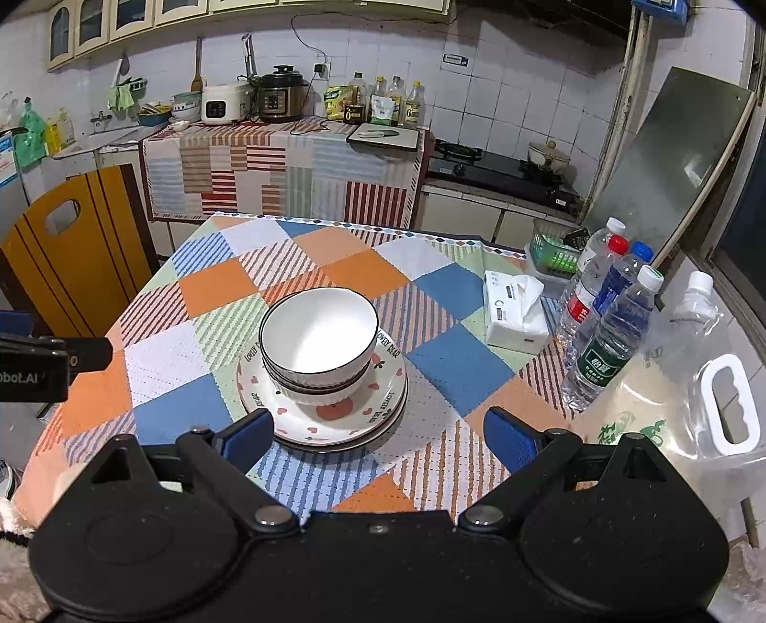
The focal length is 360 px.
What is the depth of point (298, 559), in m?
0.047
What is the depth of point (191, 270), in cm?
61.0
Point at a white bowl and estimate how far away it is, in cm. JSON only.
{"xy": [317, 336], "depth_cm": 37.3}
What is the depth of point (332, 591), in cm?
4.1
